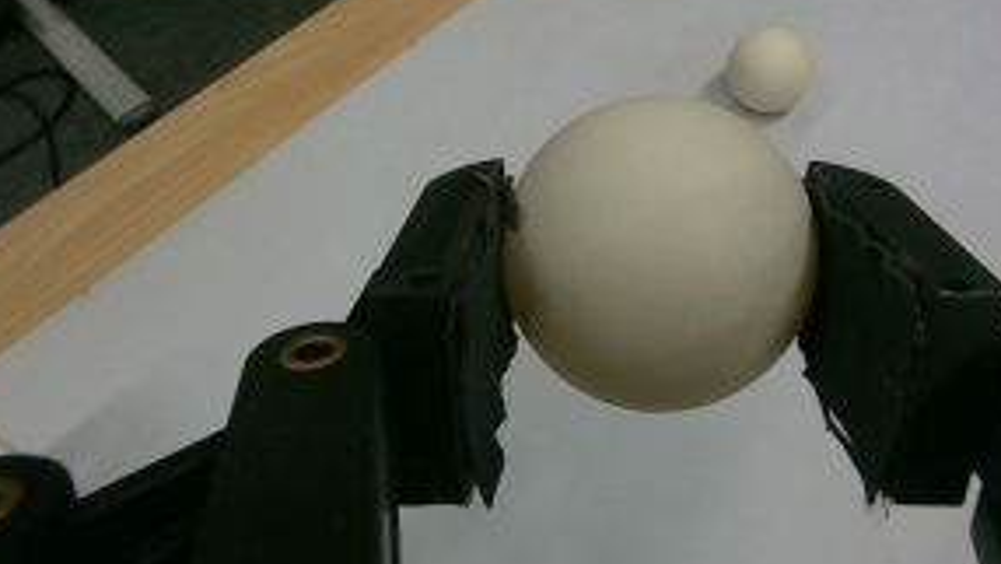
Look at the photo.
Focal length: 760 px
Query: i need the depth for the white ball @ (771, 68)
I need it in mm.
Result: 339 mm.
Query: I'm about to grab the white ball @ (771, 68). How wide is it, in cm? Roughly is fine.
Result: 4 cm.
